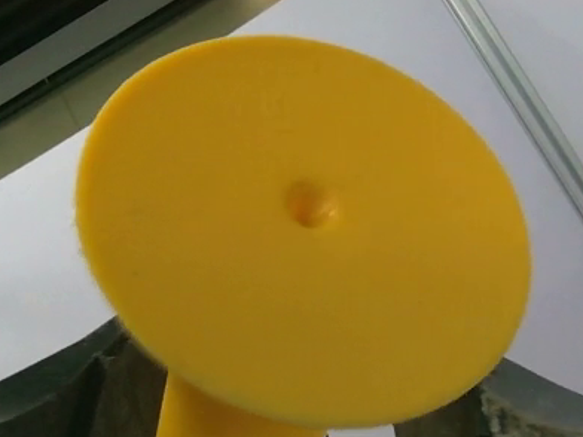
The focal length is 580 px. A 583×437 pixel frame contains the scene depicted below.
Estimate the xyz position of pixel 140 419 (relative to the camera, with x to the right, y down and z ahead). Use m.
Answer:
(-0.030, 0.040, 0.115)

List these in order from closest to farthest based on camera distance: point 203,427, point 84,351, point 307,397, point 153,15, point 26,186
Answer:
point 307,397 < point 84,351 < point 203,427 < point 26,186 < point 153,15

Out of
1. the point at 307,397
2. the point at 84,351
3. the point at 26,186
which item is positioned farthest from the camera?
the point at 26,186

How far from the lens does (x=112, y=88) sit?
7.015 feet

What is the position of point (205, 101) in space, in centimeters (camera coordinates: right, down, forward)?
(-1.3, -1.7, 8.6)

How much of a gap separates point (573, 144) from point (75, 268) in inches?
26.95

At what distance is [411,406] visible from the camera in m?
0.073

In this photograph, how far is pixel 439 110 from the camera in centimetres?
9.1

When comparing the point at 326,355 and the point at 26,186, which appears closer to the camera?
the point at 326,355

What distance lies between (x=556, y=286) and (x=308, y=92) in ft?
2.535

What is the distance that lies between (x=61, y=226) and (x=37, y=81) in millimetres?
1495

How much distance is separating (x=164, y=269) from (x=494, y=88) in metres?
0.787

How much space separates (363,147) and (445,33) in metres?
0.773

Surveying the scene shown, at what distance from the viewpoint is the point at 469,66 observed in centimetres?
78.8

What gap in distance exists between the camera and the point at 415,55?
0.796 m

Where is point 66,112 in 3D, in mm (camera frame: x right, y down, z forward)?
(-839, -396, 2152)

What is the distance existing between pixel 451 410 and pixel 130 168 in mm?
60

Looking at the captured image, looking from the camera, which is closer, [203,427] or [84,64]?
[203,427]

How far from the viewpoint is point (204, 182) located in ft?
0.263

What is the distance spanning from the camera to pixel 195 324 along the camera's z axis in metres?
0.072

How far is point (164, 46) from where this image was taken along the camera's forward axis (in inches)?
83.87

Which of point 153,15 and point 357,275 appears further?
point 153,15

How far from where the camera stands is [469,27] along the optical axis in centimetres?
77.7
